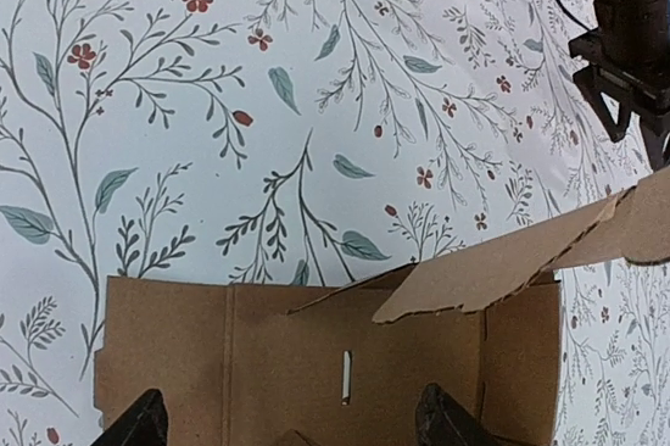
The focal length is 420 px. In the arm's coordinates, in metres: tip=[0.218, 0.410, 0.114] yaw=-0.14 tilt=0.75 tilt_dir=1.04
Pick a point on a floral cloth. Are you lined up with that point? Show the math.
Floral cloth: at (327, 95)
Spot straight below the gripper: (218, 357)
Error right in the picture ≈ 0.062 m
Error up in the picture ≈ 0.146 m
Picture right, in the arm's axes = (cos(yaw), sin(yaw)) = (cos(-0.14), sin(-0.14)) = (0.990, -0.140)
Picture up, in the arm's axes = (-sin(yaw), cos(yaw)) = (0.140, 0.990)
Move = error right * picture right + error up * picture up = 0.062 * (0.990, -0.140) + 0.146 * (0.140, 0.990) = (0.082, 0.136) m
Goal = tip + move = (0.218, 0.410) + (0.082, 0.136) = (0.300, 0.546) m
Length of the move = sqrt(0.082^2 + 0.136^2) = 0.159 m
Lined up (within 0.02 m)? 0.159 >= 0.02, so no
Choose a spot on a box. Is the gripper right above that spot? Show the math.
Box: at (278, 378)
Spot straight below the gripper: (218, 357)
Error right in the picture ≈ 0.030 m
Error up in the picture ≈ -0.012 m
Picture right, in the arm's axes = (cos(yaw), sin(yaw)) = (cos(-0.14), sin(-0.14)) = (0.990, -0.140)
Picture up, in the arm's axes = (-sin(yaw), cos(yaw)) = (0.140, 0.990)
Move = error right * picture right + error up * picture up = 0.030 * (0.990, -0.140) + (-0.012) * (0.140, 0.990) = (0.028, -0.016) m
Goal = tip + move = (0.218, 0.410) + (0.028, -0.016) = (0.246, 0.394) m
Length of the move = sqrt(0.028^2 + (-0.016)^2) = 0.032 m
Lined up (within 0.02 m)? 0.032 >= 0.02, so no
